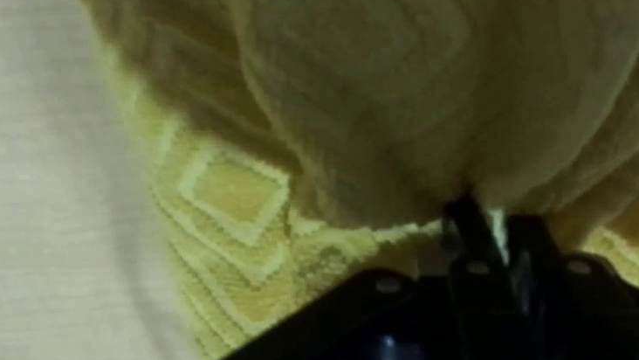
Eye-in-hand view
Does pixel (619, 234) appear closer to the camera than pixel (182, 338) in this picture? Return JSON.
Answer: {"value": true}
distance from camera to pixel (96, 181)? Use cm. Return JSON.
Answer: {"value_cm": 21.8}
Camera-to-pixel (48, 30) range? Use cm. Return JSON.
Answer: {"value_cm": 19.8}
